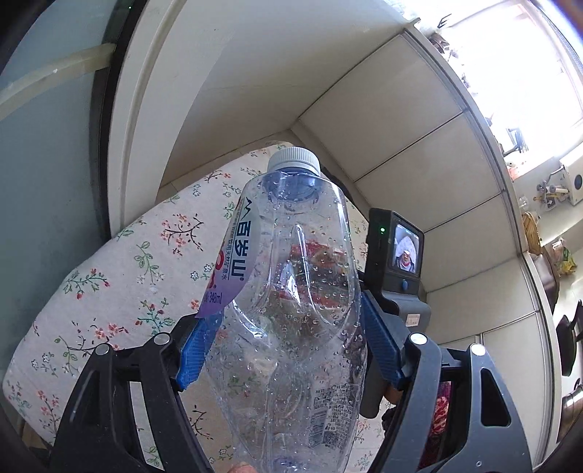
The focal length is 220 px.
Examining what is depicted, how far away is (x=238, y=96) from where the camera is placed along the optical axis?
1.325 ft

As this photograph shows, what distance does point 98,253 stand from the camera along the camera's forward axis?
6.54 inches

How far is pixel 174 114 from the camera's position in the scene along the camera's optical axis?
0.146 m

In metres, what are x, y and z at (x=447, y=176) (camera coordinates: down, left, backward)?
(-0.262, -0.664, -0.761)

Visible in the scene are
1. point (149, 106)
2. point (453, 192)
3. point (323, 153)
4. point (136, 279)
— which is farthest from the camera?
point (323, 153)

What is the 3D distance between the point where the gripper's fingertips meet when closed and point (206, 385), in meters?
0.160

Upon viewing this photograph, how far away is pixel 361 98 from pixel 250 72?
603 millimetres

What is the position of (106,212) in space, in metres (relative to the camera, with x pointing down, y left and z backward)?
(-0.025, 0.185, -0.167)

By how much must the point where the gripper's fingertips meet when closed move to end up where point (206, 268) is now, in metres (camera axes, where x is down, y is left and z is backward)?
(0.001, 0.097, -0.112)

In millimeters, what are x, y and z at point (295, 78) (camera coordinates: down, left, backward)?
(-441, -12, -504)

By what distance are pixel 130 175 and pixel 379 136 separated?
2.988ft

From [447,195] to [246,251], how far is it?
3.367 feet

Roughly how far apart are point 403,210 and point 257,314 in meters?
1.039

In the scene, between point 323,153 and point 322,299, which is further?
point 323,153

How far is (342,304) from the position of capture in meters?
0.088

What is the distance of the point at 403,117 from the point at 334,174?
437mm

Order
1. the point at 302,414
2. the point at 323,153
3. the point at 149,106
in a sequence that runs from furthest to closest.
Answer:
the point at 323,153, the point at 149,106, the point at 302,414

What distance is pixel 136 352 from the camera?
0.061 m

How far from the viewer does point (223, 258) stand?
0.091m

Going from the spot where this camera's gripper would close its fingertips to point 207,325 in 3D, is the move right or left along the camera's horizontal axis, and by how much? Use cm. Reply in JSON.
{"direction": "left", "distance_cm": 3.5}

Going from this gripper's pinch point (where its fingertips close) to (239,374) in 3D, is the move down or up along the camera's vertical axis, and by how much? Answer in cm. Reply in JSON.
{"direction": "down", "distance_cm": 2.2}

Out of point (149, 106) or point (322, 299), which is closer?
point (322, 299)

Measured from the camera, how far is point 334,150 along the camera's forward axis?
3.128ft

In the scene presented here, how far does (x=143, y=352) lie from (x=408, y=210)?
3.543 ft

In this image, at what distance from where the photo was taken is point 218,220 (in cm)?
27.7

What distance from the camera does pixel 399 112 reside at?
2.352 feet
